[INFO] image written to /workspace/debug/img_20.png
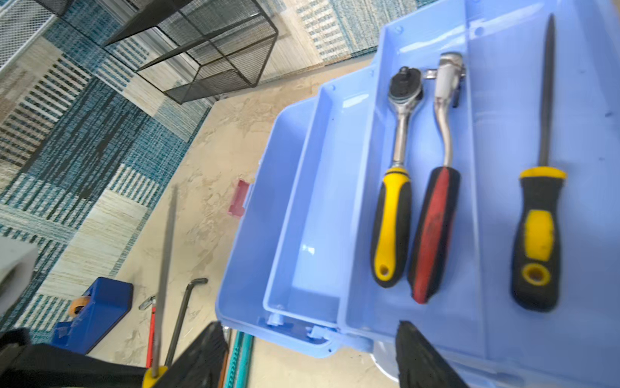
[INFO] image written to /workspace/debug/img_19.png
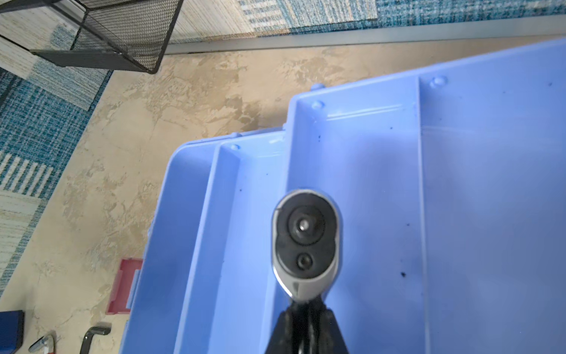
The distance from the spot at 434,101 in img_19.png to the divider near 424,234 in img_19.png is 2 inches.
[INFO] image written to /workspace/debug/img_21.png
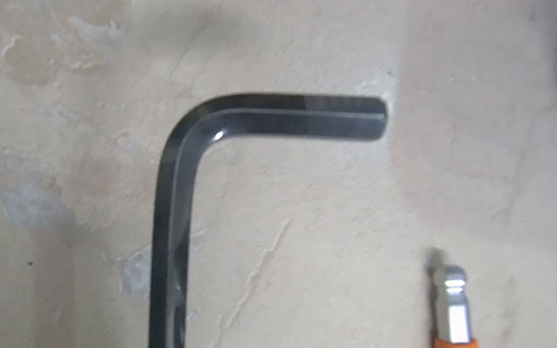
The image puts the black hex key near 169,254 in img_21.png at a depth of 3 inches.
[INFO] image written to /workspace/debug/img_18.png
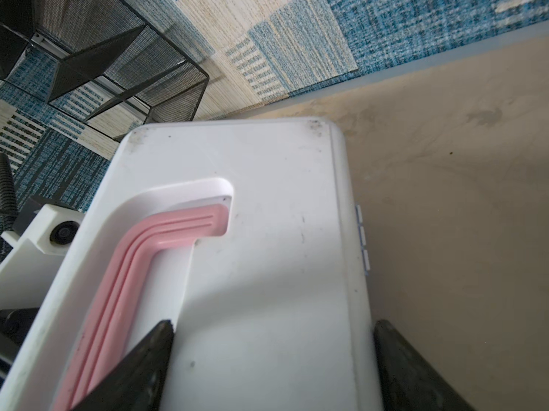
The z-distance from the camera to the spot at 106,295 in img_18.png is 4 inches.
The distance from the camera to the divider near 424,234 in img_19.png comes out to 4 inches.
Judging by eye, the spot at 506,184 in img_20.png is 5 inches from the camera.
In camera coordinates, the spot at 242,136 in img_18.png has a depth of 5 inches.
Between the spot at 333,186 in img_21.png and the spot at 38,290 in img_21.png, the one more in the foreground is the spot at 38,290 in img_21.png.
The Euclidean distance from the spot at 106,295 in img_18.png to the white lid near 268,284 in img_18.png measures 3 inches.
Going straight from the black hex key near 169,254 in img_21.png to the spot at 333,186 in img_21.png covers 3 inches.
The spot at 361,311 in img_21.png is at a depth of 6 inches.
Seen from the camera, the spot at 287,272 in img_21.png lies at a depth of 5 inches.
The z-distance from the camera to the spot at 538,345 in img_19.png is 3 inches.
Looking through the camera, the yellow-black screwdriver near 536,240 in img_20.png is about 4 inches away.
